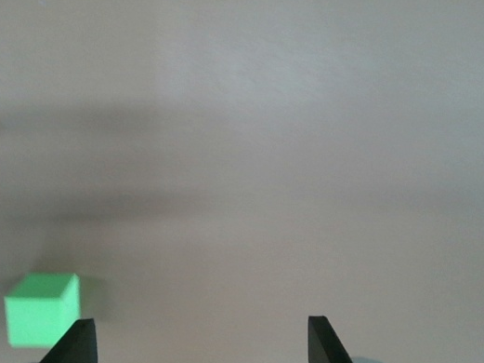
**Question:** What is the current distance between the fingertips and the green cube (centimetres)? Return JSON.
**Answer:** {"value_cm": 30.7}

